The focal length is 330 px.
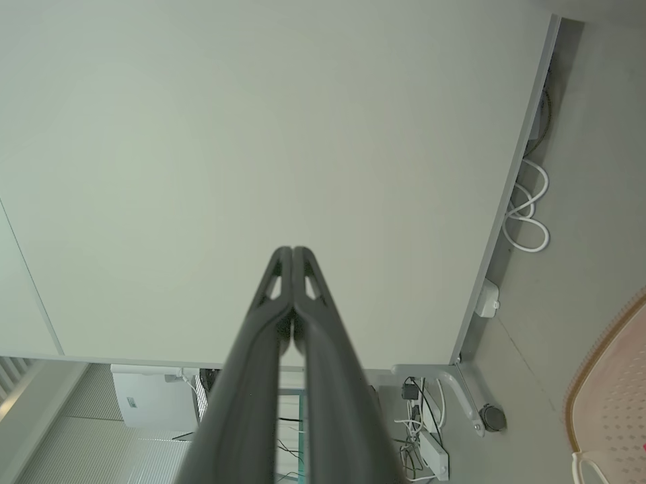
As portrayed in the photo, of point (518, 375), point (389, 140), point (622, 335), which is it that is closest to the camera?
point (622, 335)

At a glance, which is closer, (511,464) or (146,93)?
(146,93)

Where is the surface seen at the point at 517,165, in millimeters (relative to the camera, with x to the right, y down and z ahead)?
(409, -163, 719)

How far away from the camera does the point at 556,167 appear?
0.701 metres

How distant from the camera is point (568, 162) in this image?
26.31 inches

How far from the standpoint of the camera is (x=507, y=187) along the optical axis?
2.441 ft

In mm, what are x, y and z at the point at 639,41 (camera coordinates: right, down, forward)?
(493, -312, 513)

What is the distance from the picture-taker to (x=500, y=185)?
0.740 meters

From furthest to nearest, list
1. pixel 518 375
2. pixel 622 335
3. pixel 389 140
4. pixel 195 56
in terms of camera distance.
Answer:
pixel 518 375 > pixel 389 140 > pixel 195 56 > pixel 622 335

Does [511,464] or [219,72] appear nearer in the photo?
[219,72]

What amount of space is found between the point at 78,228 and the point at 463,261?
3.066 ft

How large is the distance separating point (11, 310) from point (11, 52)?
0.707 m

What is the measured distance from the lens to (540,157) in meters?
0.746

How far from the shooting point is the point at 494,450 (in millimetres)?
894

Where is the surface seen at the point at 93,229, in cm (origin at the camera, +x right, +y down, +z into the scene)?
(-54.7, -3.0, 73.7)

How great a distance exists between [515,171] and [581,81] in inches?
7.59

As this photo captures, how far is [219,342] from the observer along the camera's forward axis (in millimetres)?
925

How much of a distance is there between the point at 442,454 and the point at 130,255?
121.0 cm

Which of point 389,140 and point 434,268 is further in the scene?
point 434,268

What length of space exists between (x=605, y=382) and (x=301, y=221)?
57.2 centimetres

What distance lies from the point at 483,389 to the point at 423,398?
0.472m

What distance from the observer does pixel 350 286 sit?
2.795ft

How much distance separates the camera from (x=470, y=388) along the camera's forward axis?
1.032 metres
